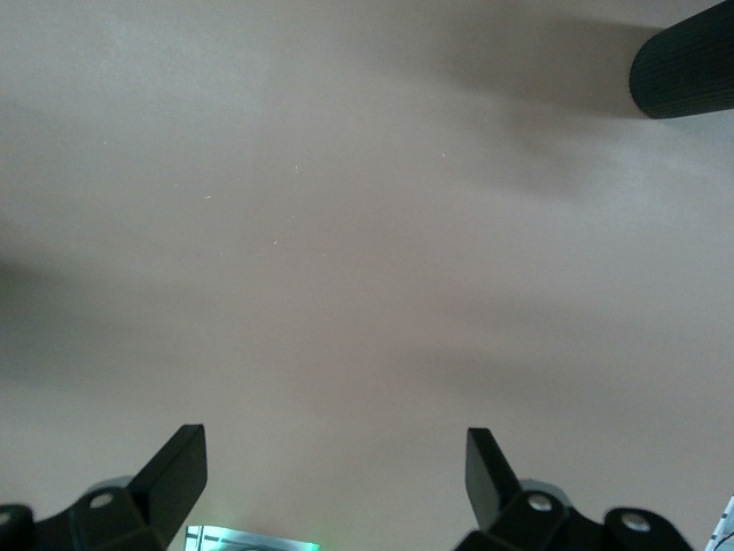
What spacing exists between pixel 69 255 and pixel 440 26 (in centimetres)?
52.0

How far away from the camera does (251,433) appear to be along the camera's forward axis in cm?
61.0

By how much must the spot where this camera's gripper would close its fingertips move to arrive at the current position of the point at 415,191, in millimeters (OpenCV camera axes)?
(66, -163, 369)

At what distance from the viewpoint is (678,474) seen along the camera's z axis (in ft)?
2.087

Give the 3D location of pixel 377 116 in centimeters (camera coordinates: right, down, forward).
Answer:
(0.9, -18.6, 51.2)

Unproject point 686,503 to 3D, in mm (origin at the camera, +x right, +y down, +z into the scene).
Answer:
(466, 333, 648)

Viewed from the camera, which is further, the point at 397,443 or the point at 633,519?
the point at 397,443

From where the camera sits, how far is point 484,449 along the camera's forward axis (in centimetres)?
13.1

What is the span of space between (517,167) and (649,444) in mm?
441

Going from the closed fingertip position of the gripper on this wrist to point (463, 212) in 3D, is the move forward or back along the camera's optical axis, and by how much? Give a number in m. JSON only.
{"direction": "forward", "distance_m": 0.376}

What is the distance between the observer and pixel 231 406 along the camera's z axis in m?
0.599

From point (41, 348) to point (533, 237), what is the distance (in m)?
0.649

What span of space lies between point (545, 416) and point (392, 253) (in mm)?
313

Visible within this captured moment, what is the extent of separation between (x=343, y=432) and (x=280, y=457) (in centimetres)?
9.7

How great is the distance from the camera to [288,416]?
60.4 centimetres

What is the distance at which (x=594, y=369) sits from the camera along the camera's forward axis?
1.948 feet

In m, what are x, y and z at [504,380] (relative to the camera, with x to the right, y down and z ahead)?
(0.180, 0.139, 0.596)

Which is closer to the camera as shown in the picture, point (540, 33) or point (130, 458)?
point (540, 33)

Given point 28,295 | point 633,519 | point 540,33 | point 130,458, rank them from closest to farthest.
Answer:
point 633,519
point 540,33
point 28,295
point 130,458

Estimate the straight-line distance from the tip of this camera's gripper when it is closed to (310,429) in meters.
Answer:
0.476

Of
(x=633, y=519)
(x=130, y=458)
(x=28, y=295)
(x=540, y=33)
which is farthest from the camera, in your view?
(x=130, y=458)

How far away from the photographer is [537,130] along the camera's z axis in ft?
1.700

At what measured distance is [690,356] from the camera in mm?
592

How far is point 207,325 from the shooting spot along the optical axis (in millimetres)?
571

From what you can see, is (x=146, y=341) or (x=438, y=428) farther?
(x=438, y=428)

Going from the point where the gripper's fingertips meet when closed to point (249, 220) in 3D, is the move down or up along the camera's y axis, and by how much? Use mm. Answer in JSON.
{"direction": "up", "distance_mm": 128}

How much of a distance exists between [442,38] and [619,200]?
0.288 meters
